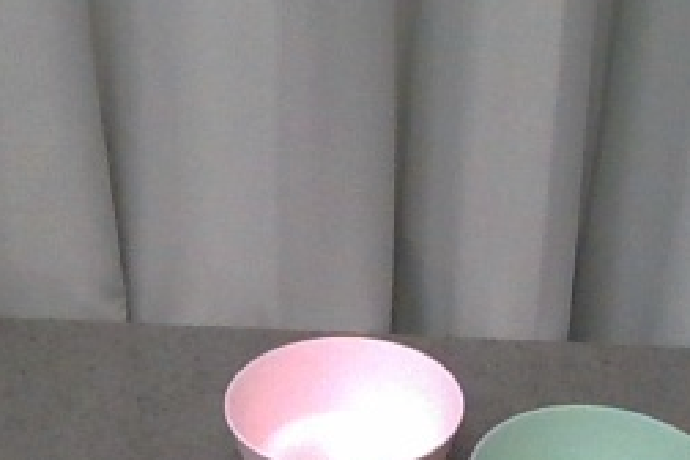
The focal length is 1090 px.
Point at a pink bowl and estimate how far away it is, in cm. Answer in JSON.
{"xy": [343, 423], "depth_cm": 60.8}
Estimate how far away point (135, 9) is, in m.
0.63
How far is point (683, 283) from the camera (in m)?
0.69
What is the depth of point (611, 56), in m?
0.64
